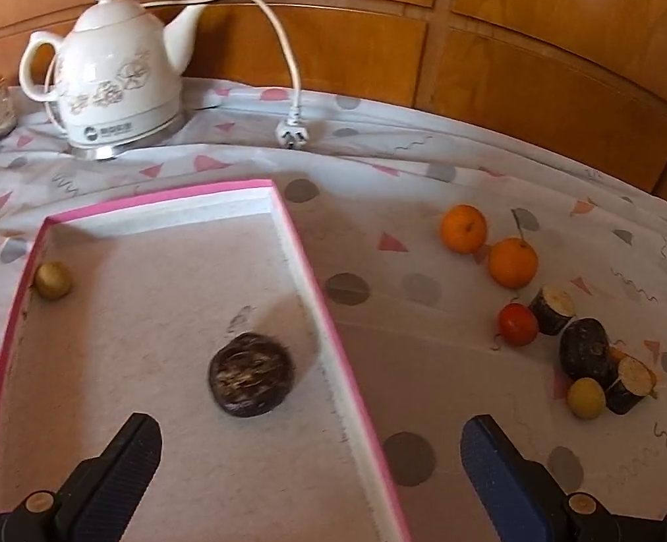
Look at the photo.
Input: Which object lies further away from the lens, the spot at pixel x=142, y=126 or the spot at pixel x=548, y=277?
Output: spot at pixel x=142, y=126
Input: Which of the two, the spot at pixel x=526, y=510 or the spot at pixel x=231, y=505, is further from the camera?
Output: spot at pixel x=231, y=505
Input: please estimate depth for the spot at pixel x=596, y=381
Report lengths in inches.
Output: 8.8
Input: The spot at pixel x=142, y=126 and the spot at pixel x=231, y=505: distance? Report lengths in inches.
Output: 15.0
